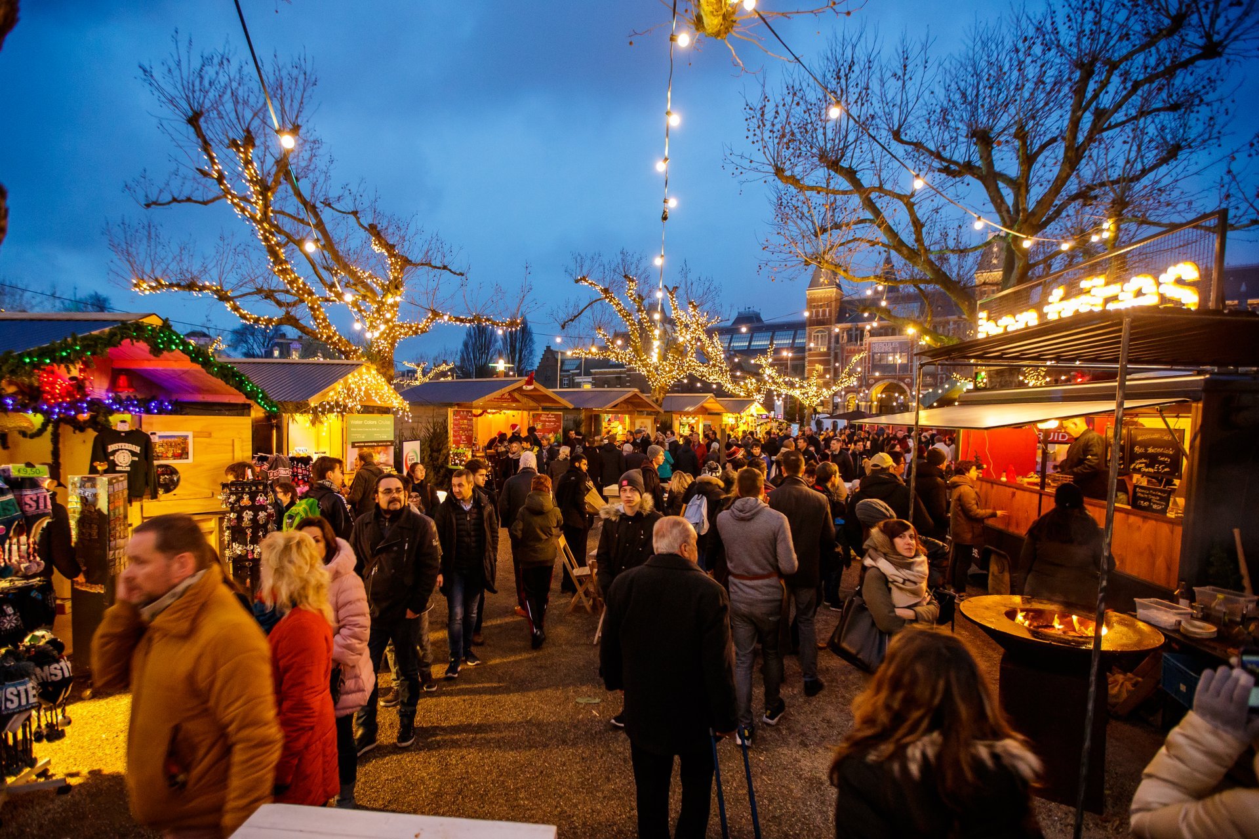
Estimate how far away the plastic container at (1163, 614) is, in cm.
394.1
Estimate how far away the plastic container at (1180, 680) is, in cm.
320.3
